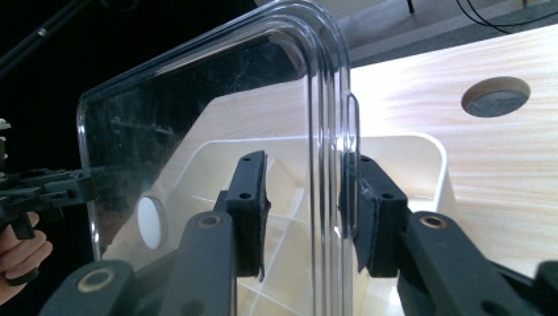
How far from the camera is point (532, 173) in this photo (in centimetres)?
20.2

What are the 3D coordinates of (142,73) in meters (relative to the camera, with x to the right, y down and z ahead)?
(-0.100, -0.063, 0.210)

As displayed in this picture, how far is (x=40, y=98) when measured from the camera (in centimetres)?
109.9

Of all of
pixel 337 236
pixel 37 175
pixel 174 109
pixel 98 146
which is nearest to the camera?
pixel 337 236

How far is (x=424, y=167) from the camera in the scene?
20.7cm

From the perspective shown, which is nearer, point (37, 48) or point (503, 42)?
point (503, 42)

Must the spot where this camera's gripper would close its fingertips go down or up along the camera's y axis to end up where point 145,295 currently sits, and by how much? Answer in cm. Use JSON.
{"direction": "down", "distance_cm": 1.9}

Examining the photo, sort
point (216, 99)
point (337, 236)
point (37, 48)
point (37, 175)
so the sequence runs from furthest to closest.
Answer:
point (37, 48), point (37, 175), point (216, 99), point (337, 236)

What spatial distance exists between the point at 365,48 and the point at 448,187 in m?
1.506

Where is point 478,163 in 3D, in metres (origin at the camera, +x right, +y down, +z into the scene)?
(0.161, 0.004, 0.227)

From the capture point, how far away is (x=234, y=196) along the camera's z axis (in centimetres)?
7.5

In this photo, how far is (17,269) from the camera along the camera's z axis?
280mm

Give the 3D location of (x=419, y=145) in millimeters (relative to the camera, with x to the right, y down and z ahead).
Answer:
(95, -9, 191)

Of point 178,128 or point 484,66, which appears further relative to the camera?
point 484,66

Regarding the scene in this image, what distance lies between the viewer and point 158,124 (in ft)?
0.722

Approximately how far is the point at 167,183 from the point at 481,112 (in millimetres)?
281

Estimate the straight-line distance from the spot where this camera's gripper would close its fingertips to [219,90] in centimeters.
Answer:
9.4

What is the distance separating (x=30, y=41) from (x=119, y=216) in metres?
1.204

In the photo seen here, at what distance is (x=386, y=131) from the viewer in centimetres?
30.3

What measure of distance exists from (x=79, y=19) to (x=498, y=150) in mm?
1413

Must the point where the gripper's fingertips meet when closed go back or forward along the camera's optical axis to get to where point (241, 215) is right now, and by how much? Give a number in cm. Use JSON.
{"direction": "back", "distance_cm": 3.9}

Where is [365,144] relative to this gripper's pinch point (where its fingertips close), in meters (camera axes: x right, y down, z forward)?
(0.058, -0.019, 0.107)

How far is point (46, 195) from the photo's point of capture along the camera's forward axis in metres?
0.259

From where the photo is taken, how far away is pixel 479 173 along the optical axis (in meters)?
0.223

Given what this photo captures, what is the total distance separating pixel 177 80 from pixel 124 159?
4.33 inches

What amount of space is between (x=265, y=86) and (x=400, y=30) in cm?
151.3

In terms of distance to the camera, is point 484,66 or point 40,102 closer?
point 484,66
